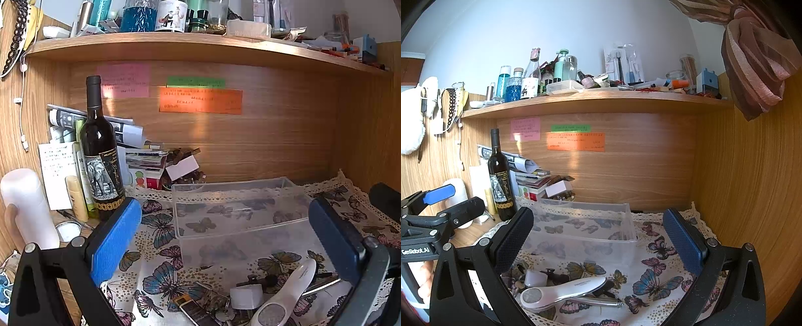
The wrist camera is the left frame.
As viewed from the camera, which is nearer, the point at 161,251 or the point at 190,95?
the point at 161,251

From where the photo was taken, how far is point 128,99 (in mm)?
471

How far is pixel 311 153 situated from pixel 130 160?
0.513 meters

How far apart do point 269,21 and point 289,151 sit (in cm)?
36.9

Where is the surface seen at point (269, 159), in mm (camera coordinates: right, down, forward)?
(196, -8, 558)

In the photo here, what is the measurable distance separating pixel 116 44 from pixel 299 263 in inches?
18.16

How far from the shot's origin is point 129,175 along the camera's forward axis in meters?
0.410

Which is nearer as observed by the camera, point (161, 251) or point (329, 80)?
point (161, 251)

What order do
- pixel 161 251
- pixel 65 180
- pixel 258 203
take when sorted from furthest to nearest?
pixel 258 203 > pixel 65 180 > pixel 161 251

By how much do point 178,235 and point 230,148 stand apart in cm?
32.7

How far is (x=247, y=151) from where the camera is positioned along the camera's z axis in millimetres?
544

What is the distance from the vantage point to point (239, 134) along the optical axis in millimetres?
526

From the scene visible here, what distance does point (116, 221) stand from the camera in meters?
0.088

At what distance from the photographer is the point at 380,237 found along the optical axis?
0.889 ft

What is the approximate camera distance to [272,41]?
9.78 inches

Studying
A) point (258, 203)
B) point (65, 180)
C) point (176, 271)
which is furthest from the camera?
point (258, 203)

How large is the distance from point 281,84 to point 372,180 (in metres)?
0.361

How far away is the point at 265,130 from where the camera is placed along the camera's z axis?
1.725 feet

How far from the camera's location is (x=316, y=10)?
1.359 feet

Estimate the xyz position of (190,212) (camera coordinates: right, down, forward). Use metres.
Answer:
(-0.025, 0.109, 0.439)

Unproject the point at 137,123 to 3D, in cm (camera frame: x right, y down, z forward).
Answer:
(-16.3, -9.9, 49.5)

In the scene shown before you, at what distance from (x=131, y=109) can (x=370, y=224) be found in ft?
2.150

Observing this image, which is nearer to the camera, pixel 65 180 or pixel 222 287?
pixel 222 287
